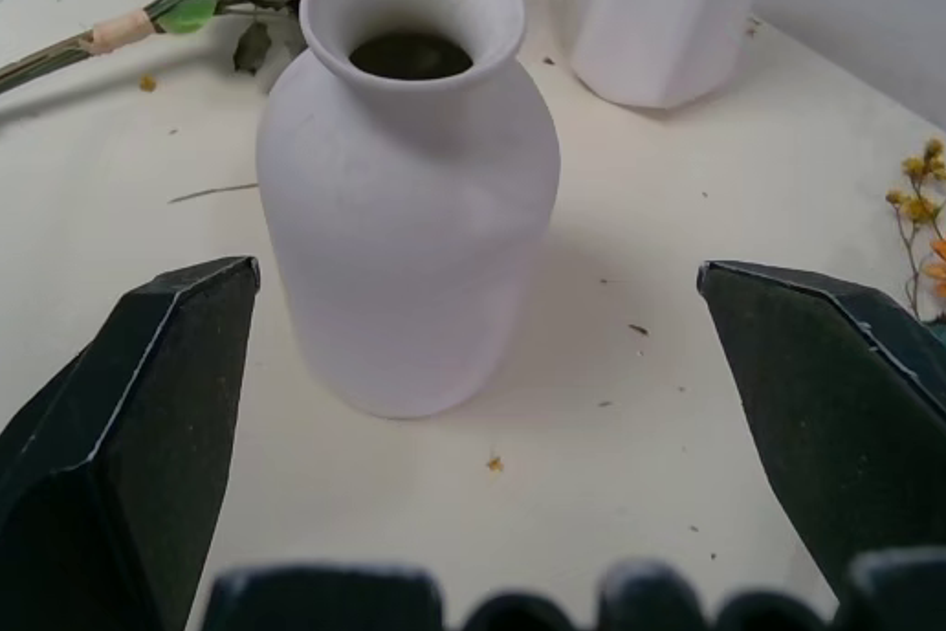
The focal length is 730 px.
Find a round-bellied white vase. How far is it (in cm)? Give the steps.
Location: (407, 191)
Opposite edges: (266, 213), (556, 140)
Span in pixels = √((556 − 266)² + (213 − 140)²) = 299 px
Actual span ≈ 7.5 cm
Distance = focal length × actual span ÷ span in pixels = 730 × 7.5 ÷ 299 = 18.3 cm
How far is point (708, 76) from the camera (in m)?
0.33
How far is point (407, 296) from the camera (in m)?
0.19
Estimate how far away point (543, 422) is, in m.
0.24
